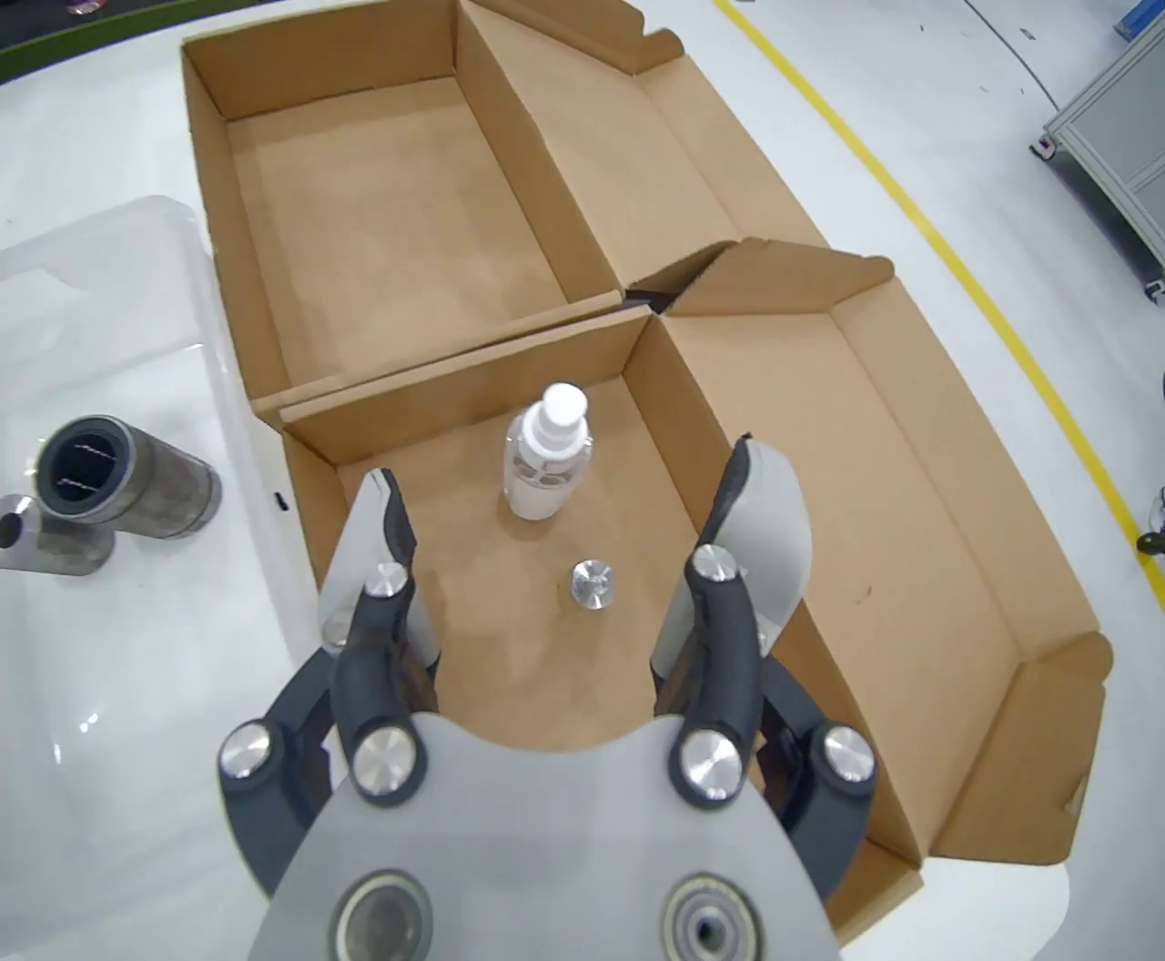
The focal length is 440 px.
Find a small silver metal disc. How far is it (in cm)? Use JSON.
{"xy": [594, 583], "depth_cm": 26.7}
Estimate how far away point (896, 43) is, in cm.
189.1
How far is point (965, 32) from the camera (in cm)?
219.8
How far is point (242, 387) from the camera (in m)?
0.194
